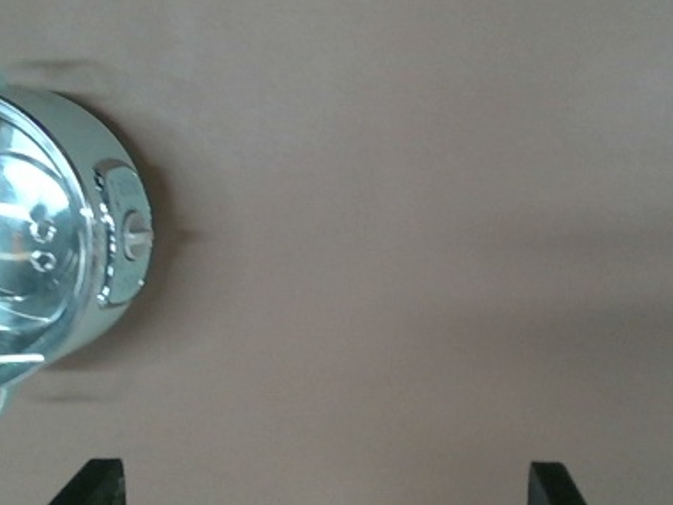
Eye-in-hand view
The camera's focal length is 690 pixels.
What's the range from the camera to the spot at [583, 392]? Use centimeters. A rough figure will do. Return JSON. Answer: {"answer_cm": 65}
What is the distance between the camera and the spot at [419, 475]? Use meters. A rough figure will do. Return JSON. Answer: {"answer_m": 0.67}
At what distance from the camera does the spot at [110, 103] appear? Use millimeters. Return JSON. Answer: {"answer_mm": 642}
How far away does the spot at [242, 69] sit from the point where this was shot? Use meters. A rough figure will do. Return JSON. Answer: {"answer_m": 0.63}
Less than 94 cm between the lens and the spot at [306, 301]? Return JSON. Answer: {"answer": true}
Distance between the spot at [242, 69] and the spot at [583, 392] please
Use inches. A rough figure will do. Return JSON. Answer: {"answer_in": 17}
